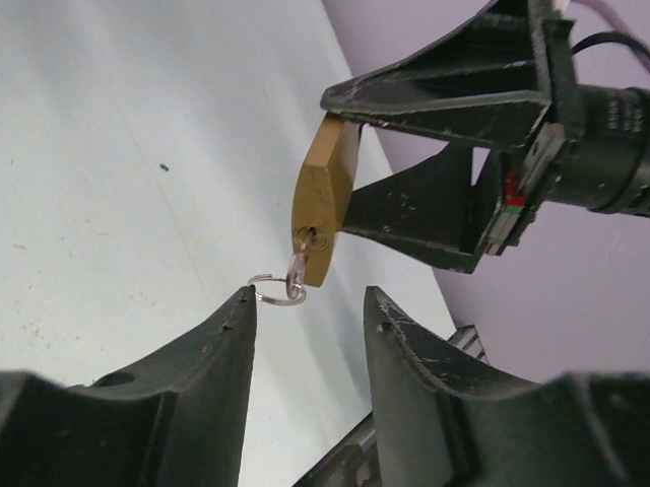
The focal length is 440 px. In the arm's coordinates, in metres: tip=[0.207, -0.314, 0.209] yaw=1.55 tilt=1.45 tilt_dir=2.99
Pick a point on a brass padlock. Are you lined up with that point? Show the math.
Brass padlock: at (328, 171)
Where the gripper would land if it went straight down: (75, 388)
Offset right in the picture ≈ -0.009 m, after correcting for the viewing angle (in raw pixels, the point is right of the landing spot)
Offset up in the picture ≈ 0.041 m
Picture right, in the arm's axes = (cos(yaw), sin(yaw)) = (cos(1.55), sin(1.55)) = (0.021, 1.000)
Picture up, in the arm's axes = (-sin(yaw), cos(yaw)) = (-1.000, 0.021)
Move = offset right · picture right + offset up · picture up = -0.009 · (0.021, 1.000) + 0.041 · (-1.000, 0.021) = (-0.041, -0.008) m
New position = tip + move = (0.207, -0.314) + (-0.041, -0.008) = (0.166, -0.322) m
Distance to move = √((-0.041)² + (-0.008)²) = 0.042 m
Lined up (within 0.02 m)? 0.042 ≥ 0.02, so no
